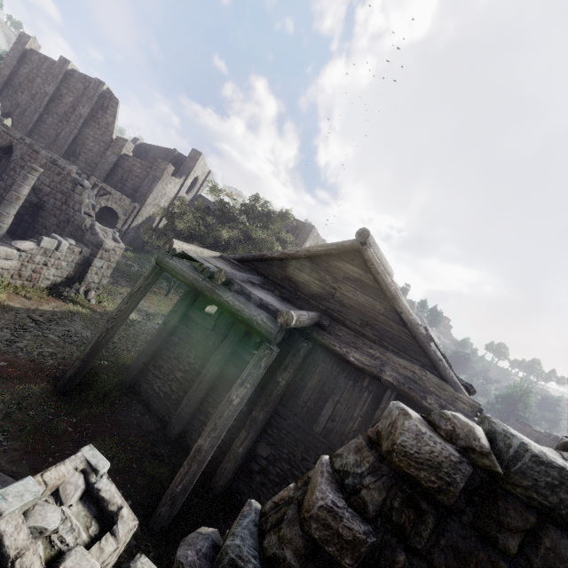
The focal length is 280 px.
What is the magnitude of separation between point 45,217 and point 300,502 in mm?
19214

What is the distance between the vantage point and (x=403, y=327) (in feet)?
25.5

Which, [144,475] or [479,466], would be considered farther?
[144,475]

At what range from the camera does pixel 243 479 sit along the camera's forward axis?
7.93 metres

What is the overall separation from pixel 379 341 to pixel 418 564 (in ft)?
18.6

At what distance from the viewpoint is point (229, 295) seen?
7375 mm

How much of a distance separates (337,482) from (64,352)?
34.8ft

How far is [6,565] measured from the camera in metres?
2.93

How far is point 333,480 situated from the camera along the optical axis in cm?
299

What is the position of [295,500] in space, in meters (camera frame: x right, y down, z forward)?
(0.13, 2.38, 3.12)

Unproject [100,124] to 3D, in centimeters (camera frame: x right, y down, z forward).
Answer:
(-1927, -1675, 2986)

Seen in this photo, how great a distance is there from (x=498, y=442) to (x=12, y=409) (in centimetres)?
968

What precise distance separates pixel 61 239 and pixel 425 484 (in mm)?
15677

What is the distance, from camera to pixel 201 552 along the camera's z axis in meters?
3.06

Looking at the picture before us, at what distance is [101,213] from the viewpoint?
29.6 m

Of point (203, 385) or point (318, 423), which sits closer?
point (318, 423)

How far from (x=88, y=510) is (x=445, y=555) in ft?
14.4

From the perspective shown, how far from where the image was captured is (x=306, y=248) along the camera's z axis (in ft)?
30.1

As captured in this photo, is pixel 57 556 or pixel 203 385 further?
pixel 203 385

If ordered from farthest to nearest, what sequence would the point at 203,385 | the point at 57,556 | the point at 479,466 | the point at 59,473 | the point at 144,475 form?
the point at 203,385
the point at 144,475
the point at 59,473
the point at 57,556
the point at 479,466

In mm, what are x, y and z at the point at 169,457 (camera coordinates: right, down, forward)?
(-3241, 4930, 8070)

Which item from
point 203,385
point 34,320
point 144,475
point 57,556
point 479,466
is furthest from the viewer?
point 34,320

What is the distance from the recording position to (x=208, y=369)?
8.91 meters
